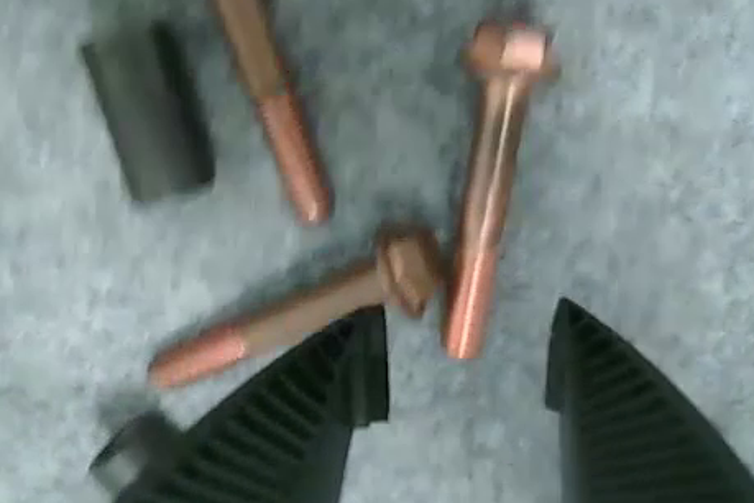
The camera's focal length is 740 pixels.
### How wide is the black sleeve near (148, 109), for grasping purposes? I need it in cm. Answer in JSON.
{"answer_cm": 1.9}

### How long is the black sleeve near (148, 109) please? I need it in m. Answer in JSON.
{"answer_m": 0.033}

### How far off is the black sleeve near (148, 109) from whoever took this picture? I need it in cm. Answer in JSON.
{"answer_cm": 14.4}

